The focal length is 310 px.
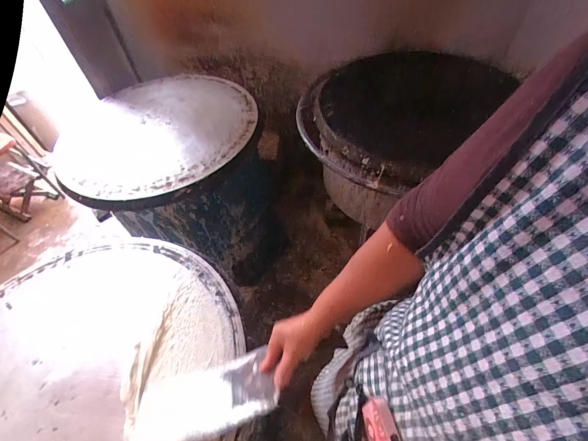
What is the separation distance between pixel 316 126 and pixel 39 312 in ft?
2.773

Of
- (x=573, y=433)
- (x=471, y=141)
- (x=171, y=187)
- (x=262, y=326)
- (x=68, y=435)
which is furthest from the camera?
(x=262, y=326)

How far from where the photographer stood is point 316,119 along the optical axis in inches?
38.31

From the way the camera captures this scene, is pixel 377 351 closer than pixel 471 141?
No

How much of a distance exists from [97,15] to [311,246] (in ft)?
4.313

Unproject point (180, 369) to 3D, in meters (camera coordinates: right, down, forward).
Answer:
(-0.197, 0.259, 0.536)

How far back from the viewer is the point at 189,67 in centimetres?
152.3

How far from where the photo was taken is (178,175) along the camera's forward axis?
0.845 metres

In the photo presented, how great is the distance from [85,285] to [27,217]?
1645 millimetres

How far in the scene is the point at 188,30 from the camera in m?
1.284

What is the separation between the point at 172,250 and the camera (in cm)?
71.3

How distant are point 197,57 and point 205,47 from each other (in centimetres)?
10.8

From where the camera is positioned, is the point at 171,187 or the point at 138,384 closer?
the point at 138,384

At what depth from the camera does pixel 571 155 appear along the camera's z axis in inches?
5.78

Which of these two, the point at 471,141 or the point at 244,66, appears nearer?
the point at 471,141

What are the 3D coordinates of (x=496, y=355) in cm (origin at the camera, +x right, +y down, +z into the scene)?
(10.6, 7.1, 16.2)

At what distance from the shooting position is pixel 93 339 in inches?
22.50

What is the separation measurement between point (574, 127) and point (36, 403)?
0.754 meters

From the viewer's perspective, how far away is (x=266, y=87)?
153.9cm

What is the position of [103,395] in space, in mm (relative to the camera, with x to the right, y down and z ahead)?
(-317, 291, 513)

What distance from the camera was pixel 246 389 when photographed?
1.589 feet

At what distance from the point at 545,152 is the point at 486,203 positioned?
3.8cm

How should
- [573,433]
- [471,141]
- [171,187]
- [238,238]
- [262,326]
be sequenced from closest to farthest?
[573,433] < [471,141] < [171,187] < [238,238] < [262,326]
